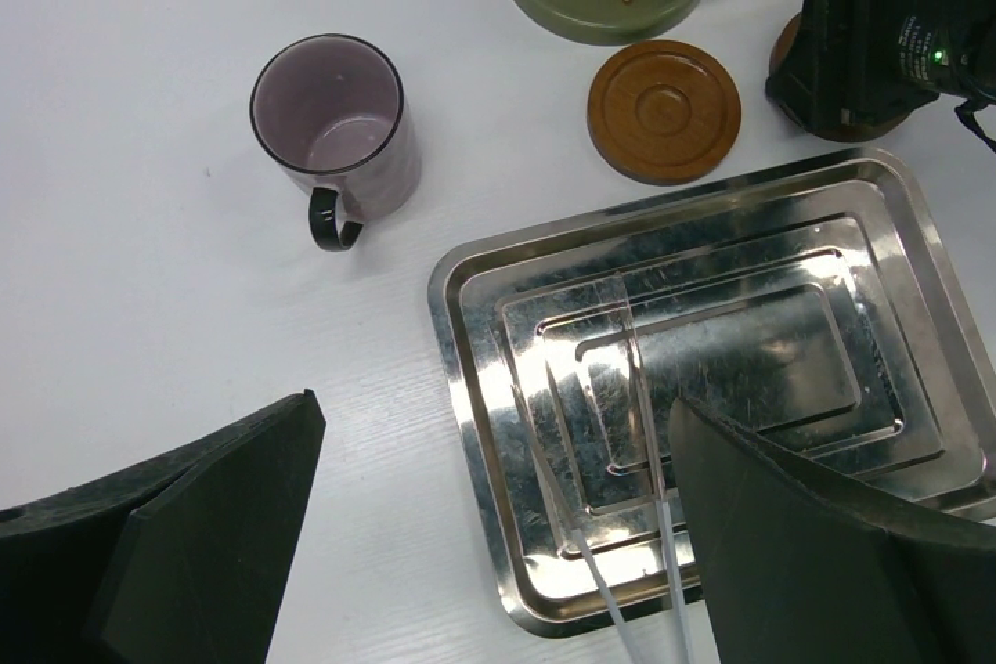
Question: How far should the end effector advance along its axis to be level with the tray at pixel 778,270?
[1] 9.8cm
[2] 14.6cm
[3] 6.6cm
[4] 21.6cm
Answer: [4]

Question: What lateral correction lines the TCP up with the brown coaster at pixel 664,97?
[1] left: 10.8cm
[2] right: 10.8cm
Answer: [2]

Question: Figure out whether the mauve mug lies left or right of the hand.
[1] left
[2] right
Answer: [1]

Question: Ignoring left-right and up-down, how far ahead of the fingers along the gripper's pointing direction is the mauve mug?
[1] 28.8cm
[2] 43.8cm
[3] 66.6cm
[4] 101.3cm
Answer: [1]

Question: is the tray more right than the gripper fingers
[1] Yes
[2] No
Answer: [1]

